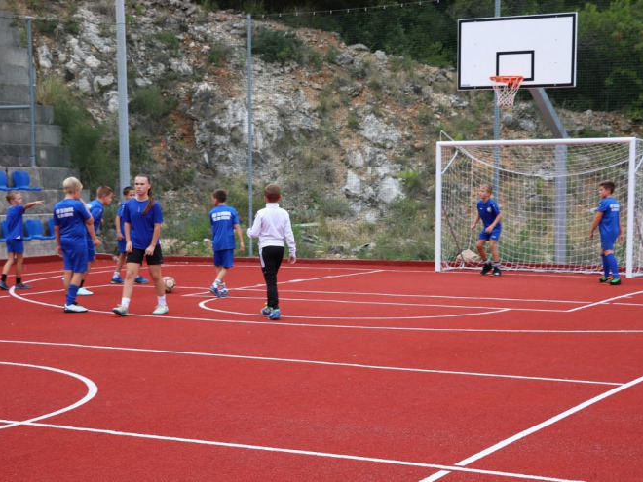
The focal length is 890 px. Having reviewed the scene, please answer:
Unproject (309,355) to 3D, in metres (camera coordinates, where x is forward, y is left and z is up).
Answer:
(9.34, 0.13, -1.21)

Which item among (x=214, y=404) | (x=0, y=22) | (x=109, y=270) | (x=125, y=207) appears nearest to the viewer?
(x=214, y=404)

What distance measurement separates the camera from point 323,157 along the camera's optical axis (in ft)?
103

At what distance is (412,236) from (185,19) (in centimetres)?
1524

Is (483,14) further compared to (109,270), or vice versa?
(483,14)

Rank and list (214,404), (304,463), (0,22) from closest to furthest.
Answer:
(304,463) → (214,404) → (0,22)

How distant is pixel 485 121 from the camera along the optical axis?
31741 millimetres

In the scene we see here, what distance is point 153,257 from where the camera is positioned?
483 inches

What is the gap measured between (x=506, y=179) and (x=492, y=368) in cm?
2061

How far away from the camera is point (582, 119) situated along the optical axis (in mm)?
29838

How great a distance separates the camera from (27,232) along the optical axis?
23.4 m

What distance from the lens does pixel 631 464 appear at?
549 cm

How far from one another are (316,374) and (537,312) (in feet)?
18.1

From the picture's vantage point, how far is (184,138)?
107 ft

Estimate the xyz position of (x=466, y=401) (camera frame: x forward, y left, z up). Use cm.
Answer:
(722, -118, -131)

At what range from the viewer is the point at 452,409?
6946 millimetres

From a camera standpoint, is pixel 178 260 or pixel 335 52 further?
pixel 335 52

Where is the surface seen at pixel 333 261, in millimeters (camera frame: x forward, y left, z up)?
(22547, -309, -519)

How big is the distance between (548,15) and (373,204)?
11064 mm

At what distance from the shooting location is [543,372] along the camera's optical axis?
8.41 m

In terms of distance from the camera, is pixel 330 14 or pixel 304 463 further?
pixel 330 14

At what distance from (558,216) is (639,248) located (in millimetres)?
2047

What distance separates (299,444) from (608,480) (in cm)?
199
